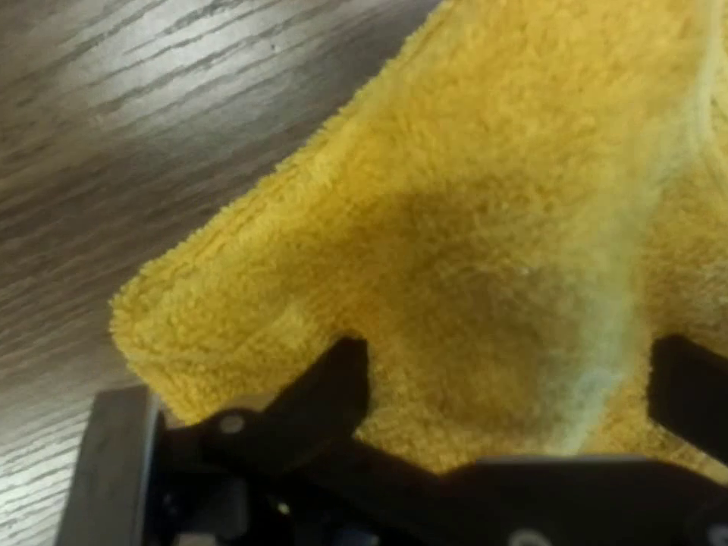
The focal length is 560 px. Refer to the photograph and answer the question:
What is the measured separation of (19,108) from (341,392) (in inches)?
4.20

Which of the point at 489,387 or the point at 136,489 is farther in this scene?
the point at 489,387

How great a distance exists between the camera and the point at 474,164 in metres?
0.130

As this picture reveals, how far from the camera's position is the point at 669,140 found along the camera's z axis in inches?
4.94

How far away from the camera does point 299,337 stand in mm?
145

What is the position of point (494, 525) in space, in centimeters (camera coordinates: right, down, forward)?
(1.7, 3.2, 7.0)

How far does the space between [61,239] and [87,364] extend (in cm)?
3.5

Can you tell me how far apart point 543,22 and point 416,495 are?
0.336ft

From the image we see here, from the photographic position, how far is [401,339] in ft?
0.476

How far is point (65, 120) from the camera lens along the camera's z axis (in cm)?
14.4

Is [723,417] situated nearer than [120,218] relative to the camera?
Yes

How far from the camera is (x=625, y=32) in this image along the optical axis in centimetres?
11.9

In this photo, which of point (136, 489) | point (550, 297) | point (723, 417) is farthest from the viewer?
point (550, 297)

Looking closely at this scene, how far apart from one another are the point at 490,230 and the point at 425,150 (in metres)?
0.025

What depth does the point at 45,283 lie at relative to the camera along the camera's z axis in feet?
0.504

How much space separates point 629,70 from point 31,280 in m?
0.158

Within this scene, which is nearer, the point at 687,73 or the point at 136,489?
the point at 136,489

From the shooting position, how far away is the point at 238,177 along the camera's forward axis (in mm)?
143

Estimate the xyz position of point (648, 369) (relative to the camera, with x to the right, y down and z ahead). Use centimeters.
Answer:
(7.5, 2.5, 14.1)

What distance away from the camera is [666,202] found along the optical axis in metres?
0.132

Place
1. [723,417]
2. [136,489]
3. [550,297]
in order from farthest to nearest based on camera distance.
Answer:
1. [550,297]
2. [723,417]
3. [136,489]

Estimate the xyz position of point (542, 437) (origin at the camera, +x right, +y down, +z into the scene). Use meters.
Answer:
(0.048, 0.044, 0.146)

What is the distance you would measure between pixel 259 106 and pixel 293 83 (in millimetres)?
10
